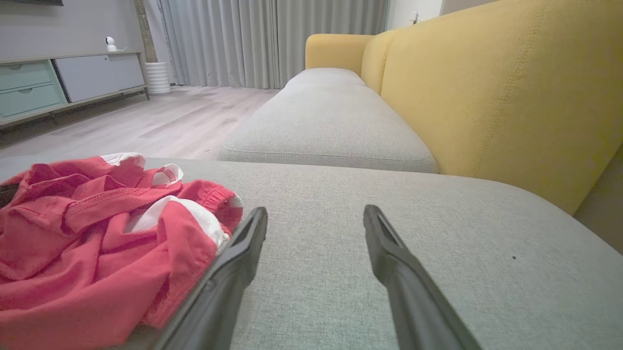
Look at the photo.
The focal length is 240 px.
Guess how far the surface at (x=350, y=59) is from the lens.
2470mm

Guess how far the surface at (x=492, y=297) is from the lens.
191mm

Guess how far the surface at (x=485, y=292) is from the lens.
194mm

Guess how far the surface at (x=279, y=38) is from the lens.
3197mm

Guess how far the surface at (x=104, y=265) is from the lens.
158mm

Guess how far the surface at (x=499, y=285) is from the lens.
201mm

